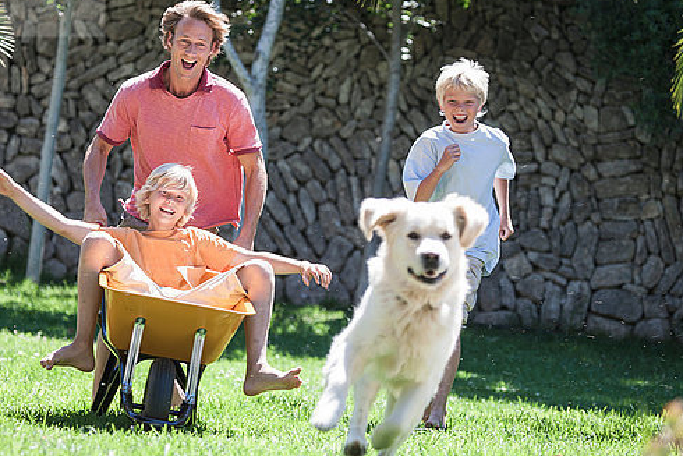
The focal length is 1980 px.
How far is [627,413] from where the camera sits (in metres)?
13.3

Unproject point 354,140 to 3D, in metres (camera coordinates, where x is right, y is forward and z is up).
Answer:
(0.16, 23.86, 1.06)

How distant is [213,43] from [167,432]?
7.08ft

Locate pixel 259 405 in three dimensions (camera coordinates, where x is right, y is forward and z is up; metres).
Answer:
(-0.46, 11.11, -1.00)

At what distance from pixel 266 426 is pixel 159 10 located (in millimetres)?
15630

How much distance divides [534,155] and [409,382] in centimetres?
1675

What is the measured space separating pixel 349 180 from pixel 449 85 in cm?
1430

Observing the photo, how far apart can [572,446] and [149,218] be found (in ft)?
7.65

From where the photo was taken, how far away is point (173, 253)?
861 centimetres

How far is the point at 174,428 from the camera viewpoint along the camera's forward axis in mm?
8013

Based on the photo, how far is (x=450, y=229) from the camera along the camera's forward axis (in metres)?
6.57

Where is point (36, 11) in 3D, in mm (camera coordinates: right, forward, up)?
(-3845, 24866, 2727)

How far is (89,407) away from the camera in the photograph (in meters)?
9.21

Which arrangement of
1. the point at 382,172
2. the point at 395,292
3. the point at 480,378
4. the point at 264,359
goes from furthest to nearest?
1. the point at 382,172
2. the point at 480,378
3. the point at 264,359
4. the point at 395,292

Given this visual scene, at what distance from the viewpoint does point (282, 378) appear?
821 centimetres

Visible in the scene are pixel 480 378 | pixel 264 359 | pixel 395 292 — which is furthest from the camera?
pixel 480 378

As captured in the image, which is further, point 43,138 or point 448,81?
point 43,138

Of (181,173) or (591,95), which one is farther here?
(591,95)

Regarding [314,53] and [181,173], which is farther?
[314,53]

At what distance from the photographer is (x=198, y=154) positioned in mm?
9239

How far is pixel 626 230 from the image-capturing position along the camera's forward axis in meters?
22.9

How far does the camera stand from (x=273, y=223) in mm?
23757

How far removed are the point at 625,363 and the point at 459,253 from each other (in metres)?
13.6
